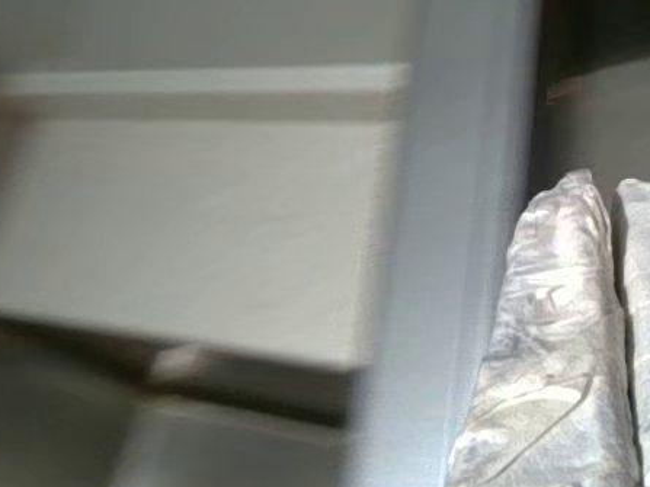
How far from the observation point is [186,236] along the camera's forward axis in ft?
2.22

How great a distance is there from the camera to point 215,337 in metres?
0.63

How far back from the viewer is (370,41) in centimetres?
54.8

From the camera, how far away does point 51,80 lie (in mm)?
759

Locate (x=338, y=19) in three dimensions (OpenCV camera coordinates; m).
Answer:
(0.010, -0.124, 0.534)

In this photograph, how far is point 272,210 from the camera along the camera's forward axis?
0.64 m

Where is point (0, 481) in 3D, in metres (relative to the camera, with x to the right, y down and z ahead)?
(-0.258, 0.196, 0.831)

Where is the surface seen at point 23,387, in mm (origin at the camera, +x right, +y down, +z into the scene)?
(-243, 121, 845)

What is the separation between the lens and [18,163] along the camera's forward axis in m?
0.81

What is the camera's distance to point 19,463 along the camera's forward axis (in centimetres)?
83.4

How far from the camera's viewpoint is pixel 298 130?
651mm

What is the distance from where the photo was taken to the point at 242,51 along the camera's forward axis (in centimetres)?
60.9
